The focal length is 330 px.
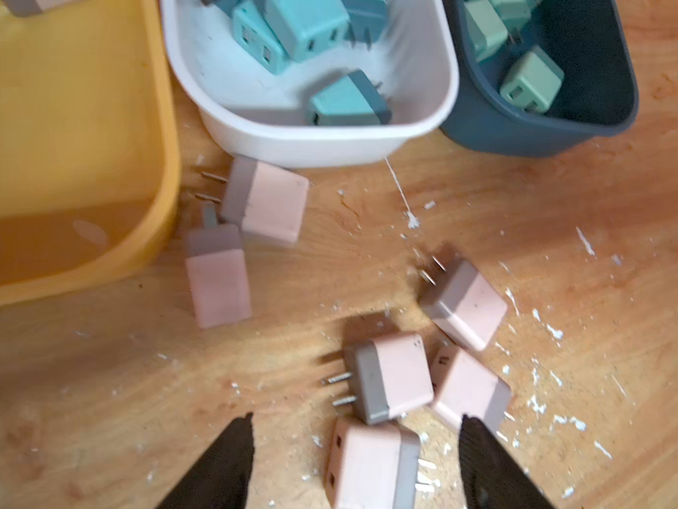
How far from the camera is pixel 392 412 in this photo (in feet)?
0.612

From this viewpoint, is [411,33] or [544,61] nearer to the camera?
[411,33]

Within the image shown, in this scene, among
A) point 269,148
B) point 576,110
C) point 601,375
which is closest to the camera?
point 269,148

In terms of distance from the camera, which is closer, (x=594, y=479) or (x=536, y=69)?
(x=594, y=479)

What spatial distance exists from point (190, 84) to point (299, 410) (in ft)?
0.563

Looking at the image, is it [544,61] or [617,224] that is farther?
[617,224]

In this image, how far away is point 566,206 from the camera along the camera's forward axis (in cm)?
29.1

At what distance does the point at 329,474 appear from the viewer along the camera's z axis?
0.188 metres

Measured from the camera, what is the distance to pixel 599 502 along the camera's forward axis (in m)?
0.239

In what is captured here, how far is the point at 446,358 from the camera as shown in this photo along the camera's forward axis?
21.3 cm

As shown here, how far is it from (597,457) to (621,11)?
472mm

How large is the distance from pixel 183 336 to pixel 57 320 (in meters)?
0.060

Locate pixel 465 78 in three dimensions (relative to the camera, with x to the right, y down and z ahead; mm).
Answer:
(84, -109, 211)

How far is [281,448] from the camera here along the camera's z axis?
0.628ft

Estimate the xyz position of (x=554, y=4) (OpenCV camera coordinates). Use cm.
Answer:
(21.0, -22.8, 30.6)

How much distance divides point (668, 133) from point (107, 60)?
1.783ft

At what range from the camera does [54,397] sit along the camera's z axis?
0.556 ft

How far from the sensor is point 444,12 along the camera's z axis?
0.203m

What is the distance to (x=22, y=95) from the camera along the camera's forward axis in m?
0.187

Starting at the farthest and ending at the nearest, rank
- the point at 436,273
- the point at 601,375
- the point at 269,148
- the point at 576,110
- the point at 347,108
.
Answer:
the point at 576,110, the point at 601,375, the point at 436,273, the point at 347,108, the point at 269,148

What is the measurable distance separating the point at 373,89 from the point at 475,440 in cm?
20.5

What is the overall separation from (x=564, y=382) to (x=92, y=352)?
1.036 ft

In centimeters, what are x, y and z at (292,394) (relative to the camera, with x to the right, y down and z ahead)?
(-2.7, 7.7, 19.9)
